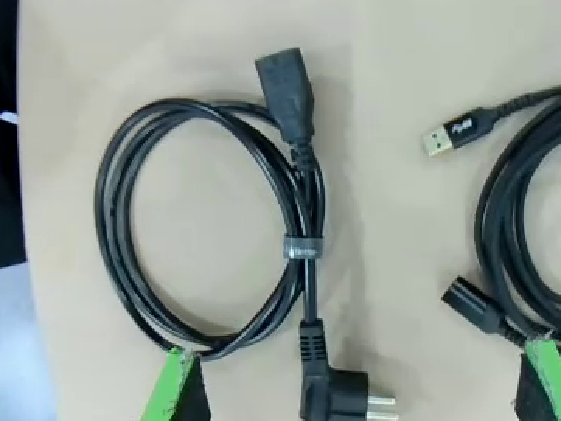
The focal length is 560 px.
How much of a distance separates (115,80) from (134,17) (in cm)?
4.0

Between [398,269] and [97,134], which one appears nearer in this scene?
[398,269]

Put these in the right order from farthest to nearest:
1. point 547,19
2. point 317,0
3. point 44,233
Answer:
point 44,233
point 317,0
point 547,19

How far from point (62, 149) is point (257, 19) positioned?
16.0 cm

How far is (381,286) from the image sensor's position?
0.946 ft

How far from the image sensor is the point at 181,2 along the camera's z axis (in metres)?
0.313

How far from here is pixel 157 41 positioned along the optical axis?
322mm

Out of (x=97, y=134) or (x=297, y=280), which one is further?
(x=97, y=134)

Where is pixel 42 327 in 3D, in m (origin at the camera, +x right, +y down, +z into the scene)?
(-0.179, 0.085, 0.389)

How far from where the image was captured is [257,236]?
312 millimetres

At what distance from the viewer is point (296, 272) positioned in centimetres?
28.1

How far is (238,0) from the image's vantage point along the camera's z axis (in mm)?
299

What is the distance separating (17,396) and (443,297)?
1895 millimetres

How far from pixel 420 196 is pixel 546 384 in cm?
17.0

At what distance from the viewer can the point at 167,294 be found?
0.340 metres

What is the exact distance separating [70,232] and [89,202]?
28 millimetres

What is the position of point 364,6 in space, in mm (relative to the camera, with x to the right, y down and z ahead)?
(41, -104, 273)

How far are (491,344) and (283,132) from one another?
0.494 ft

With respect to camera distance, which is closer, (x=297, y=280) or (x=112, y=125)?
(x=297, y=280)

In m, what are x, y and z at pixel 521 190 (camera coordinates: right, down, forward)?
(0.112, -0.010, 0.247)

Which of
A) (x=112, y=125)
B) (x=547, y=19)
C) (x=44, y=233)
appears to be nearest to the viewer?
(x=547, y=19)

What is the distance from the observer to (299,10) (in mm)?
287

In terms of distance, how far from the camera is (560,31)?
238mm
